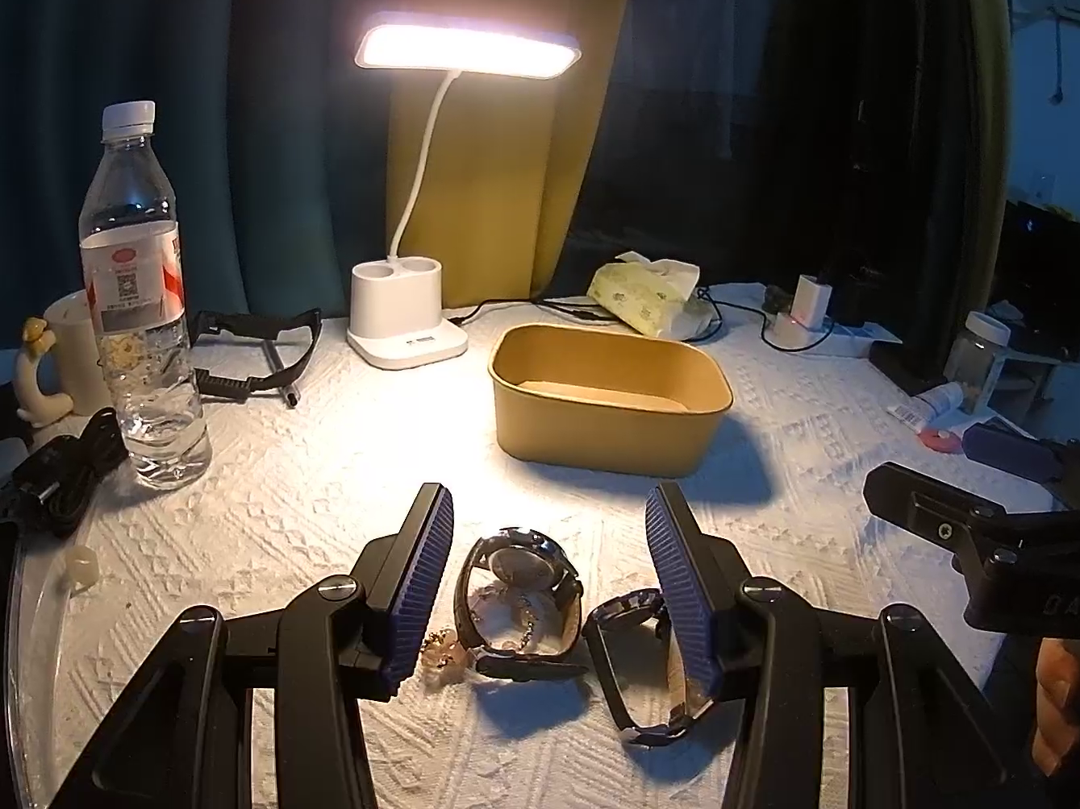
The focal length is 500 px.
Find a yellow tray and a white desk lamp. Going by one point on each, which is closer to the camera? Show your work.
Yellow tray: pixel (548, 416), depth ≈ 30.6 cm
White desk lamp: pixel (395, 296), depth ≈ 43.8 cm
Comparison: 30.6 < 43.8
Answer: yellow tray
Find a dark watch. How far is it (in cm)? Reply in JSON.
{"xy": [530, 562], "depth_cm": 21.3}
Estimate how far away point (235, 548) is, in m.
0.213
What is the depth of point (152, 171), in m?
0.185
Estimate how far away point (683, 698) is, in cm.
16.9
